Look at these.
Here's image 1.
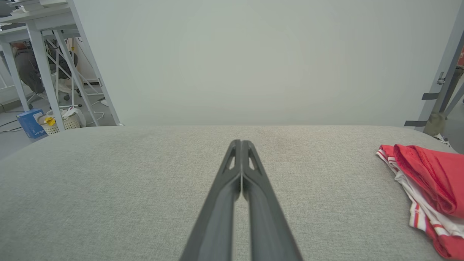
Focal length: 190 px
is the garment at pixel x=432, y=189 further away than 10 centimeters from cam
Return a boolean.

true

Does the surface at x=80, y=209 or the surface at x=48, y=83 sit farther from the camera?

the surface at x=48, y=83

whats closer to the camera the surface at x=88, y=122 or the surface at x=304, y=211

the surface at x=304, y=211

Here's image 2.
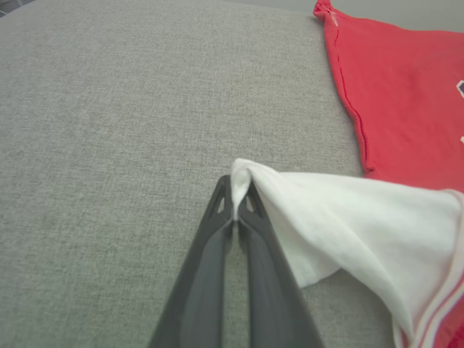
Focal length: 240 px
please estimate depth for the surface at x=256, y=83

17.6 centimeters

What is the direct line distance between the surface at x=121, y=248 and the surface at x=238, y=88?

12.8 centimeters

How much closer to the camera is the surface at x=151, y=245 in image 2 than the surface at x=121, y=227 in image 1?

12.1 centimeters

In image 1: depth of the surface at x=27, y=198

28.3 centimeters

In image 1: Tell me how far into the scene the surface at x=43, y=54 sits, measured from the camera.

89.3 centimeters

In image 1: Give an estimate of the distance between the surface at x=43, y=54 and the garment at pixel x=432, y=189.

144.0 centimeters

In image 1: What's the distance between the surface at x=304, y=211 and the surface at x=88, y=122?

171.7 centimeters

